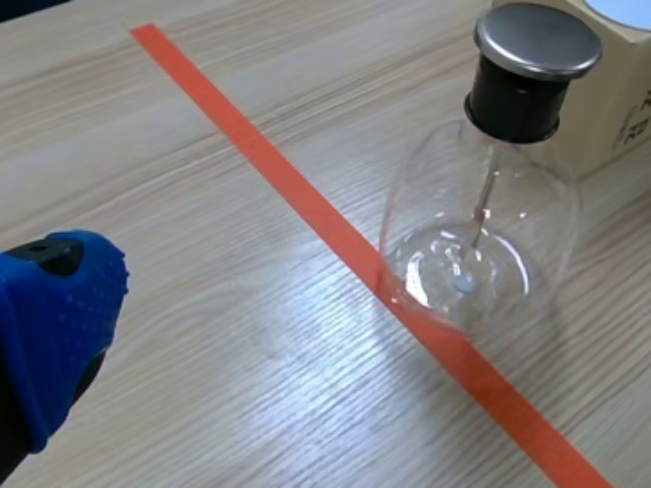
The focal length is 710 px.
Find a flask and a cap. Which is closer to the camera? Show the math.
Flask: pixel (480, 217), depth ~ 31.8 cm
Cap: pixel (535, 47), depth ~ 26.3 cm
Comparison: 26.3 < 31.8
Answer: cap
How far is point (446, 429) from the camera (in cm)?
32.7
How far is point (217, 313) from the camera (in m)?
0.362
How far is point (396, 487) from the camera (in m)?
0.308
